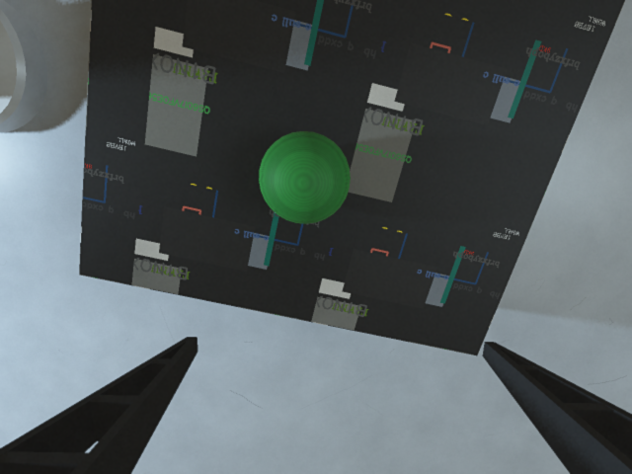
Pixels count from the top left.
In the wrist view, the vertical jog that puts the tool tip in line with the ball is 59 mm up.
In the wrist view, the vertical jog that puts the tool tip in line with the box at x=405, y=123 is 83 mm up.
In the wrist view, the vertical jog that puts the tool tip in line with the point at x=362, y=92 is 97 mm up.
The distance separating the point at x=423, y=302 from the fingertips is 81 mm.
